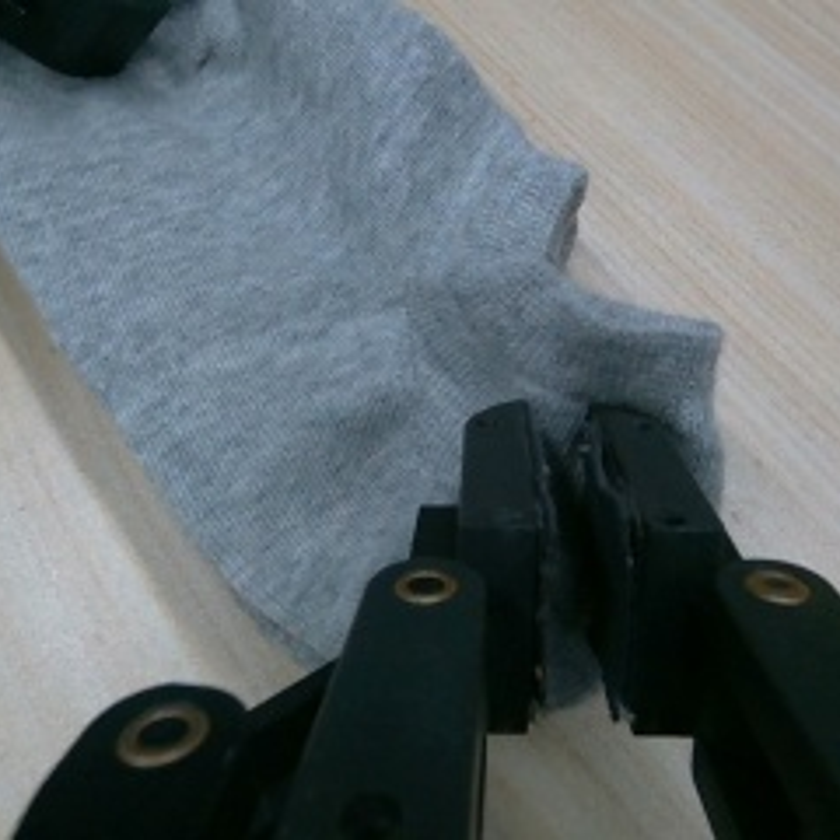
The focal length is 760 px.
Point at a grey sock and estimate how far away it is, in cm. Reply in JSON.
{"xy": [278, 211], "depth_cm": 13.2}
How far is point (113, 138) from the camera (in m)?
0.135
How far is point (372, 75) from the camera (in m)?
0.115
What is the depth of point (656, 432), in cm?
9.3
